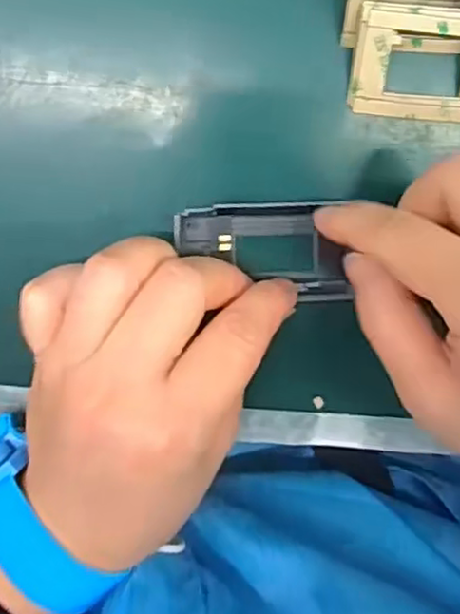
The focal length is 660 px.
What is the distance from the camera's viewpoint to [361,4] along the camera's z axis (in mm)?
223

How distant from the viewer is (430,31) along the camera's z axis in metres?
0.227

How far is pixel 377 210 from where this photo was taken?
209mm

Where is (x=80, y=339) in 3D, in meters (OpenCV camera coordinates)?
(-0.045, 0.009, 0.213)

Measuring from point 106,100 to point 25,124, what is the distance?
3.1 centimetres

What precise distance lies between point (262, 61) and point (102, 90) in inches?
3.40

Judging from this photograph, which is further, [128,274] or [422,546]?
[422,546]

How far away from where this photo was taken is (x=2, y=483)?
0.812ft

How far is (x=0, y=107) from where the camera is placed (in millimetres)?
242

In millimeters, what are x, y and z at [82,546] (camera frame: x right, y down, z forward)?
(-48, 77, 241)

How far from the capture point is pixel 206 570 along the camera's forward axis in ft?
0.898

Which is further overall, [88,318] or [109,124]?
[109,124]

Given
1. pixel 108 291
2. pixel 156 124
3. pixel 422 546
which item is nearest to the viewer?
pixel 108 291

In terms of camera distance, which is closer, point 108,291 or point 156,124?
point 108,291

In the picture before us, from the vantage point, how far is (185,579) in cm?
26.9

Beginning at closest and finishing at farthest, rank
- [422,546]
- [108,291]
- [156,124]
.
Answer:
[108,291] → [156,124] → [422,546]

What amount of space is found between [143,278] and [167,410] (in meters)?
0.041

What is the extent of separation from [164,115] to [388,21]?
0.090 metres

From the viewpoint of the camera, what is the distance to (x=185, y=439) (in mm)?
209

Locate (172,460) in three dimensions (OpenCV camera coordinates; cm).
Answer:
(-1.6, 4.4, 21.2)

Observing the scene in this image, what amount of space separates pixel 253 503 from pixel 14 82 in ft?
0.650

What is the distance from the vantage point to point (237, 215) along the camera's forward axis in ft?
0.827

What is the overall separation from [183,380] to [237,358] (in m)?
0.018
